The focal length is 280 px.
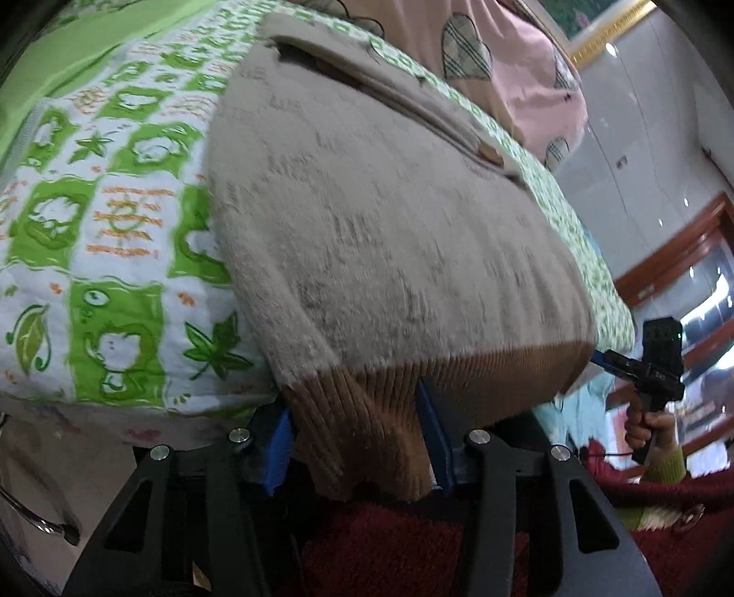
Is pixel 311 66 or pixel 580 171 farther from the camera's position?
pixel 580 171

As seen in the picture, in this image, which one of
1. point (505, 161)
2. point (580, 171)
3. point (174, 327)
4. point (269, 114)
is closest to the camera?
point (174, 327)

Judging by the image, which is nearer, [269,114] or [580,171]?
[269,114]

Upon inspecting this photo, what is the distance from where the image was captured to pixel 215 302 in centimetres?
10.0

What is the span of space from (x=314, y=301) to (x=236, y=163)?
84 mm

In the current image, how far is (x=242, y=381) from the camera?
102 mm

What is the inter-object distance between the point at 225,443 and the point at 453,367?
4.68 inches

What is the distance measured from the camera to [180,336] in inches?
3.50

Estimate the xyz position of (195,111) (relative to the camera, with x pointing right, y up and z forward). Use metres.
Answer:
(-0.107, 0.119, 0.127)

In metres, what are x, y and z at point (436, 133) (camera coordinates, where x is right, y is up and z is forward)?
(0.095, 0.226, 0.336)

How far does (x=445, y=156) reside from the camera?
29.9cm

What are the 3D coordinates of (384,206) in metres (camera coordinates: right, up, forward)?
(0.011, 0.057, 0.171)

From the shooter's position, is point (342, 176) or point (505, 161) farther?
point (505, 161)

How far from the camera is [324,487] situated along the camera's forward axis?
0.104m

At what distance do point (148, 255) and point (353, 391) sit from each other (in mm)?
97

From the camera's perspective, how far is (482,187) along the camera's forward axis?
314mm

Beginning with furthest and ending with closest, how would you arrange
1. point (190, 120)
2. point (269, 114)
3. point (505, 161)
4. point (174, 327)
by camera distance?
point (505, 161)
point (269, 114)
point (190, 120)
point (174, 327)

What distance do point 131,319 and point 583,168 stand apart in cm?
182.0

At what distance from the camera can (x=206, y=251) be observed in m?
0.104

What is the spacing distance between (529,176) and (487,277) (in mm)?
555

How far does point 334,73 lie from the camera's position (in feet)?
0.836

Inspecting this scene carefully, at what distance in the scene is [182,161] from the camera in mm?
107
